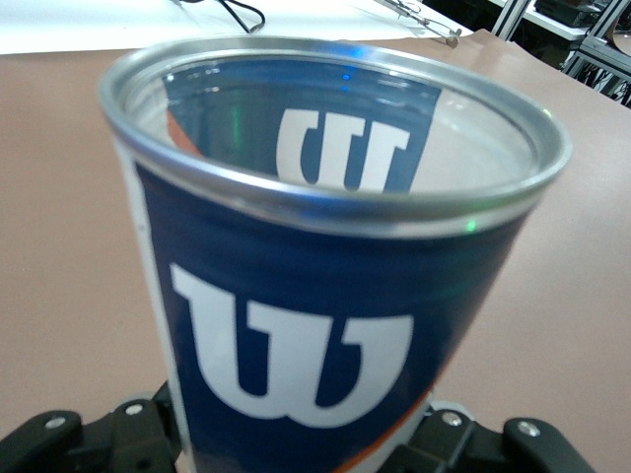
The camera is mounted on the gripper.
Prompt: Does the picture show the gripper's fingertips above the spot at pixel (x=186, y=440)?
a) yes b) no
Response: a

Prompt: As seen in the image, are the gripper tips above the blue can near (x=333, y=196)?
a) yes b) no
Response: b

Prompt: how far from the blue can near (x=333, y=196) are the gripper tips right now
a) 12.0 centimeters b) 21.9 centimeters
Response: a

